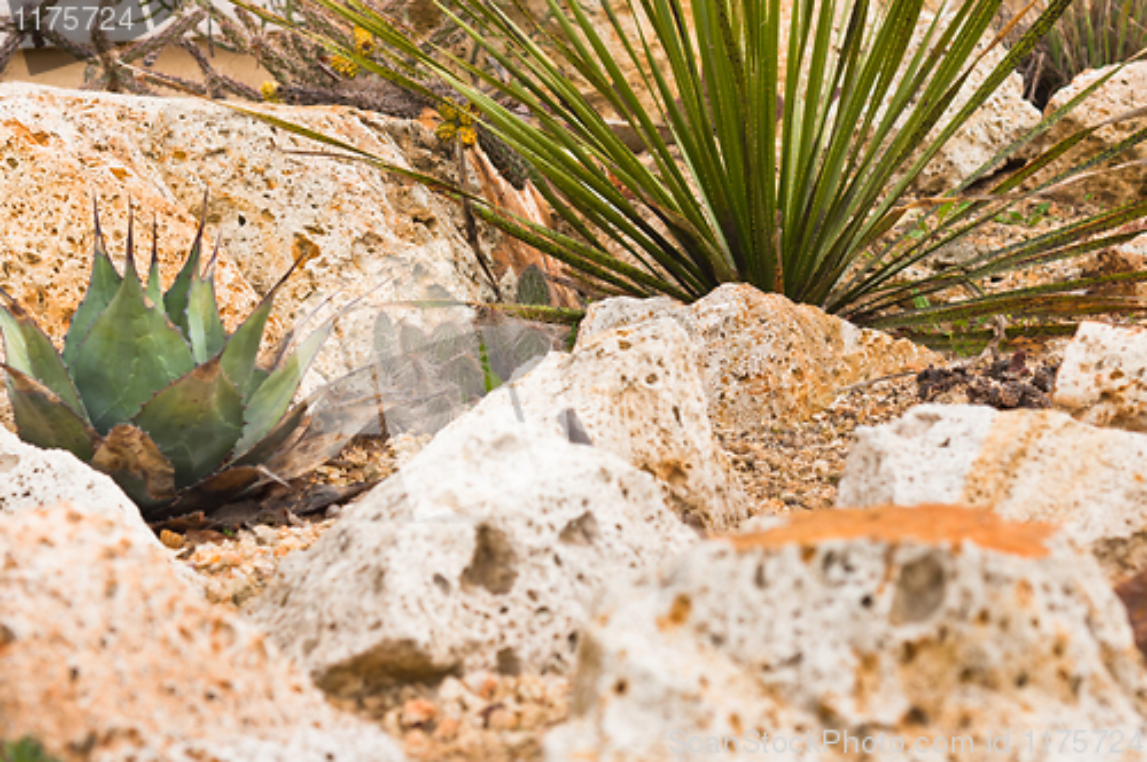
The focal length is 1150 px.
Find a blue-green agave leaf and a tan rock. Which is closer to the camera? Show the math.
Blue-green agave leaf: pixel (127, 356), depth ≈ 105.8 cm
Tan rock: pixel (471, 558), depth ≈ 74.0 cm
Depths: 74.0 < 105.8
Closer: tan rock
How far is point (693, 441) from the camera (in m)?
0.933
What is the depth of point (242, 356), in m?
1.112
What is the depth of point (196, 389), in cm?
102.7
